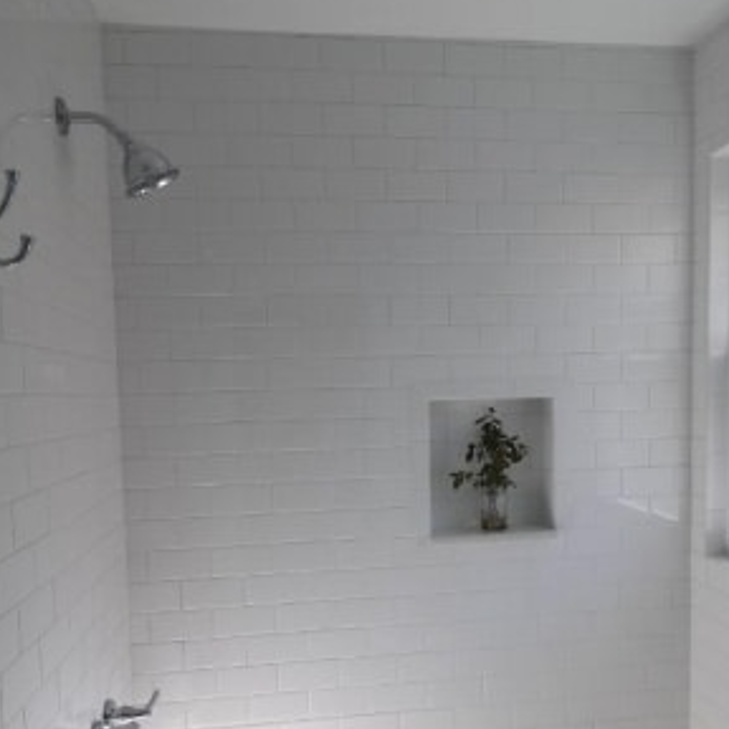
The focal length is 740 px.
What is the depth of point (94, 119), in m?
1.53
